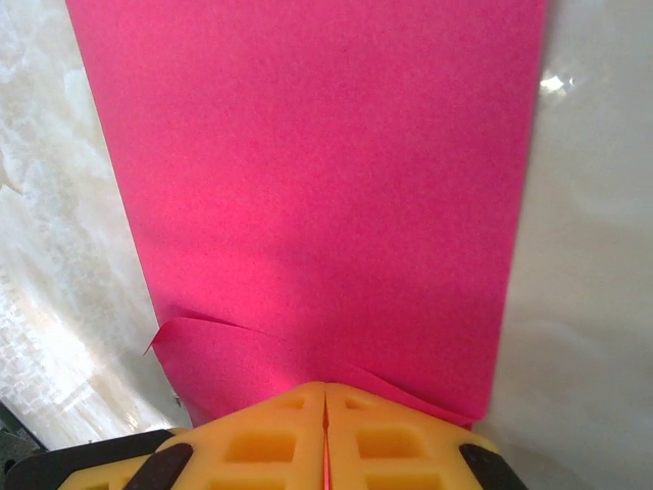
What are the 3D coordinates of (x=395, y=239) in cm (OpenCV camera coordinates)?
(1.1, -0.2, 6.6)

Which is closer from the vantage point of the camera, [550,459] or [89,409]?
[550,459]

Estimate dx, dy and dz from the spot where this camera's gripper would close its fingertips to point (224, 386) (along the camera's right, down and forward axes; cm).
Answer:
(-3.0, 0.4, 2.2)

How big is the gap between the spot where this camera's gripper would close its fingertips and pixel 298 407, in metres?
0.02

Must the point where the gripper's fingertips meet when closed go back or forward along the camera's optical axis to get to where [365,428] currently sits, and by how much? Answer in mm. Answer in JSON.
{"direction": "back", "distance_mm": 24}

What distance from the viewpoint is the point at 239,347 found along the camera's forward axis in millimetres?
104

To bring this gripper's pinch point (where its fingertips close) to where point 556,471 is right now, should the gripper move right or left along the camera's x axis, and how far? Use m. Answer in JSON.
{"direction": "right", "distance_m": 0.037}

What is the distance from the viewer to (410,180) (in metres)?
0.06

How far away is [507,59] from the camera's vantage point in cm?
4.7

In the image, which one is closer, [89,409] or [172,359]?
[172,359]

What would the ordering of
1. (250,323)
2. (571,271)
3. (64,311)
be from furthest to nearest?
(64,311)
(250,323)
(571,271)

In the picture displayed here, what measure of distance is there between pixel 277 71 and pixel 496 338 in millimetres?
55

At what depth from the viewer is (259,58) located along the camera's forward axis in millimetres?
67

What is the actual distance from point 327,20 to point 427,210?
0.03m

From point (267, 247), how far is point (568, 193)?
5.6 centimetres

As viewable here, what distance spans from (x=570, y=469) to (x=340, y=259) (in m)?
0.05

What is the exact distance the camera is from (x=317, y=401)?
0.258 ft

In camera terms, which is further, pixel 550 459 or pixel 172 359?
pixel 172 359

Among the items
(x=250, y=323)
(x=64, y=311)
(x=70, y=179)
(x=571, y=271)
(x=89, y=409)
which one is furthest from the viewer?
(x=89, y=409)

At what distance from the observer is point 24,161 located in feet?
0.47

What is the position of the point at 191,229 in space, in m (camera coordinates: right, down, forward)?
(-0.033, -0.005, 0.097)

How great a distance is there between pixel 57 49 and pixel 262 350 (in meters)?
0.09

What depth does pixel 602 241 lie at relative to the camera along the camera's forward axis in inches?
1.92

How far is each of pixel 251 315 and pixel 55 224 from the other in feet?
0.33

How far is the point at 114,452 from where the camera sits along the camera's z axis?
111mm

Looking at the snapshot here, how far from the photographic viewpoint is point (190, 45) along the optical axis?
0.07 meters

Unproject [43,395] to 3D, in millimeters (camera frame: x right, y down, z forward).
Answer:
(-208, 107, 292)
